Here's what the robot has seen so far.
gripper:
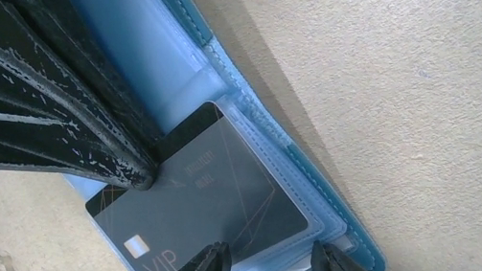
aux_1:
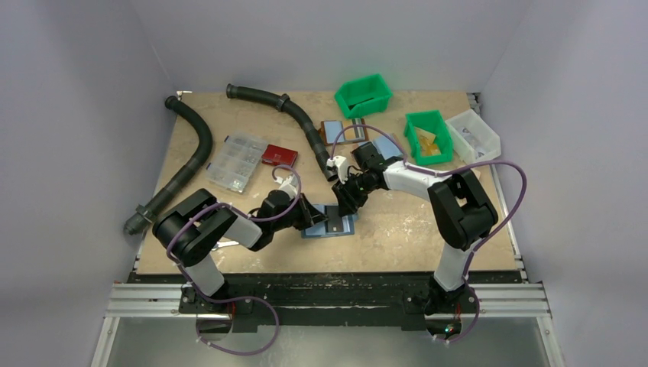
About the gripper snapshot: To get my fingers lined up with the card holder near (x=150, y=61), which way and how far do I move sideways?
Left 4.2cm
